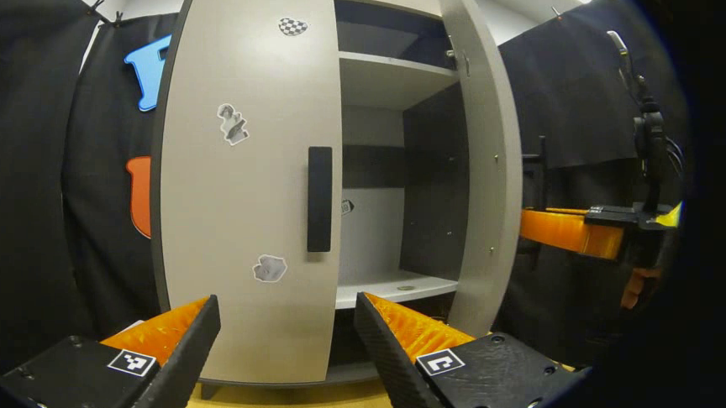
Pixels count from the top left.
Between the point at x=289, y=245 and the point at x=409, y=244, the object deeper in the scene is the point at x=409, y=244.
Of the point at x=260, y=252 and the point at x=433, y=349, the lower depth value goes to the point at x=433, y=349.
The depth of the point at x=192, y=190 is 28.4 centimeters.
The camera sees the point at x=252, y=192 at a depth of 31.3 centimeters.
